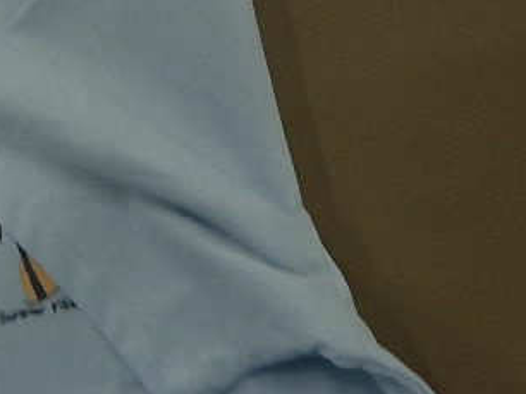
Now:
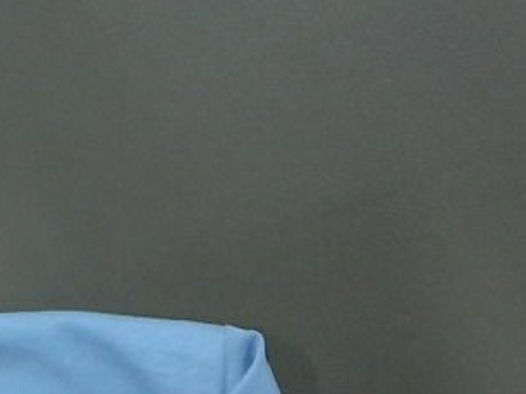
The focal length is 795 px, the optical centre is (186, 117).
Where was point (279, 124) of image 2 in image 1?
out of view
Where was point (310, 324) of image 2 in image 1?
out of view
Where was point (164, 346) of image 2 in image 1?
out of view
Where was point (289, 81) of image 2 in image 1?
out of view
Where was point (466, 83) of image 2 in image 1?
out of view
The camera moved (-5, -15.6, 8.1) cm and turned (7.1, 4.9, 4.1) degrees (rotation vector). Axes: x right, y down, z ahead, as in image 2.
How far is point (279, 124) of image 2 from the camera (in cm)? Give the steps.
Same point in image 1: out of view, so can't triangulate
Estimated depth ≈ 24.2 cm
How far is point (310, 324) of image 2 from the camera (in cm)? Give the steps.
Same point in image 1: out of view, so can't triangulate
Estimated depth ≈ 23.7 cm
